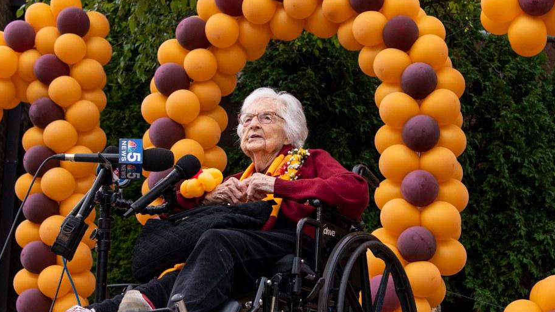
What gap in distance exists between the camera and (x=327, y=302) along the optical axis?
8.84 ft

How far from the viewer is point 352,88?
5.97 metres

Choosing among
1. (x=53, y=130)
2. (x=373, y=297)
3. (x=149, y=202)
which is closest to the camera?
(x=149, y=202)

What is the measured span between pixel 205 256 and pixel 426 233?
1480 millimetres

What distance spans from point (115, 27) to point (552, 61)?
3.02 meters

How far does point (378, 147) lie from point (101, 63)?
1566 millimetres

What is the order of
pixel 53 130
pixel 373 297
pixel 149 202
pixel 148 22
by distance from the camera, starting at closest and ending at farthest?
pixel 149 202 < pixel 373 297 < pixel 53 130 < pixel 148 22

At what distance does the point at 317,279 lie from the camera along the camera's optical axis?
9.35 feet

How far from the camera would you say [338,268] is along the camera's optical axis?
297 cm

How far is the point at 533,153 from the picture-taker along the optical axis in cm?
575

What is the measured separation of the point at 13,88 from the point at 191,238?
2.20 meters

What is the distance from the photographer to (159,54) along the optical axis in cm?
454

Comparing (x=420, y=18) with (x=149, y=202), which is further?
(x=420, y=18)

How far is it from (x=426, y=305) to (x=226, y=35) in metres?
1.54

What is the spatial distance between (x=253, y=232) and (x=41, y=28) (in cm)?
239

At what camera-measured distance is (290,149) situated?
3403 mm

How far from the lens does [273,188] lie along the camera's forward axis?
2981 mm

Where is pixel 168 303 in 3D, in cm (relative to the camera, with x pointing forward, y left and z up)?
(260, 29, -39)

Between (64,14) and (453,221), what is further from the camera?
(64,14)

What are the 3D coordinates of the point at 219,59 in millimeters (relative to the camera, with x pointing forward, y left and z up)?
(4547, 270, 450)

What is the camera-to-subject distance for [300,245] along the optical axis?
279 centimetres

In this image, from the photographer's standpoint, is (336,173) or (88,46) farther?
(88,46)

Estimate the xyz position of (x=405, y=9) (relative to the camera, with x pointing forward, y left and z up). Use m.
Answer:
(4.20, -0.56, 0.64)
